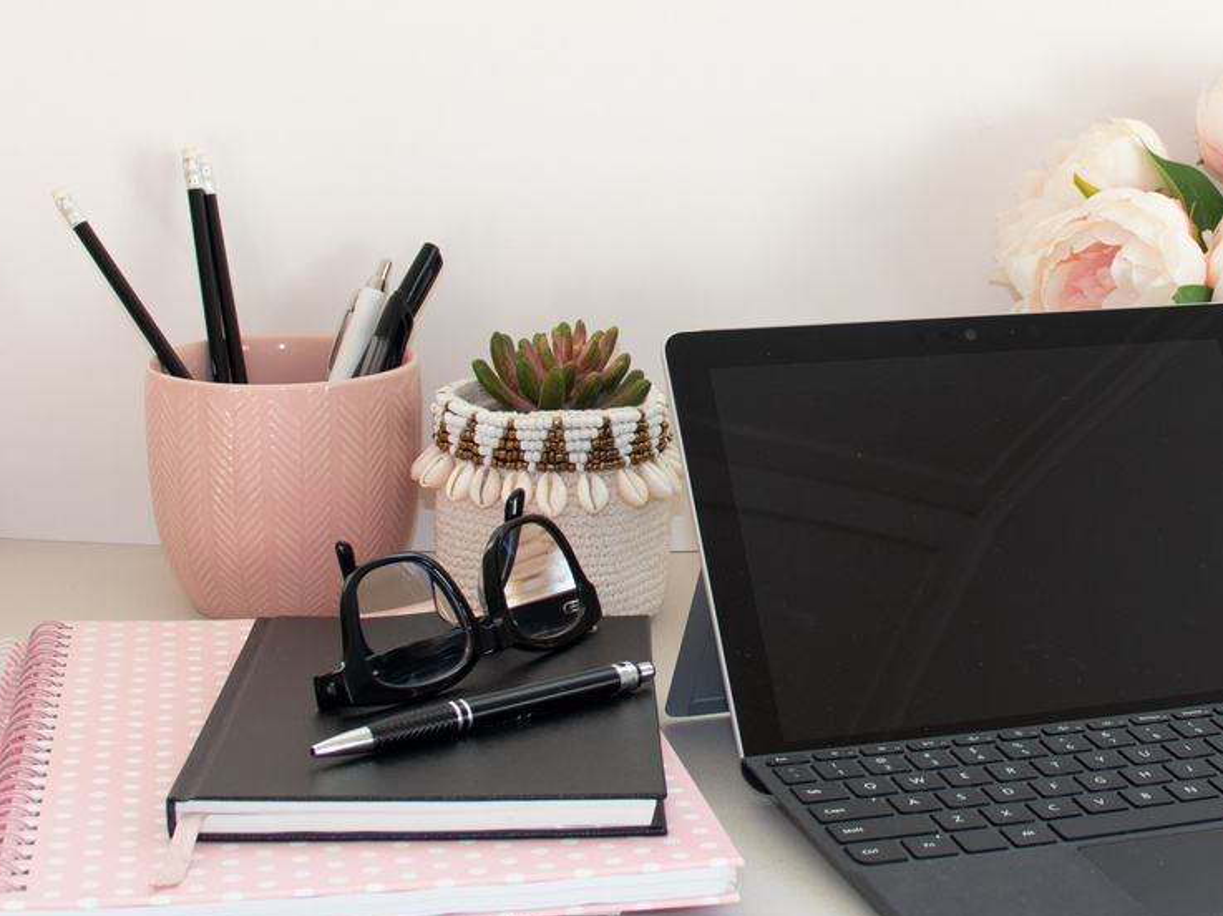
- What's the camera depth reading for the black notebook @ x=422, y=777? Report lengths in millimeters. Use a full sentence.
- In camera coordinates, the black notebook @ x=422, y=777 has a depth of 785 mm.
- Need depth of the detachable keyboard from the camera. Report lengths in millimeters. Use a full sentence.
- The camera is separated from the detachable keyboard by 835 mm.
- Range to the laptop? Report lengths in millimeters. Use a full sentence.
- Along the camera's viewing axis, the laptop is 890 mm out.
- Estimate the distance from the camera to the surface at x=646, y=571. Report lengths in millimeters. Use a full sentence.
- The z-distance from the camera to the surface at x=646, y=571 is 1012 mm.
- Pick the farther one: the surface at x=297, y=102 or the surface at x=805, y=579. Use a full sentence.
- Of the surface at x=297, y=102 and the surface at x=805, y=579, the more distant from the viewpoint is the surface at x=297, y=102.
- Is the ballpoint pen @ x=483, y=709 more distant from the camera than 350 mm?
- yes
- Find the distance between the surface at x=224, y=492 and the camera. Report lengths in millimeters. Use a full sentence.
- Measured from the camera, the surface at x=224, y=492 is 990 mm away.
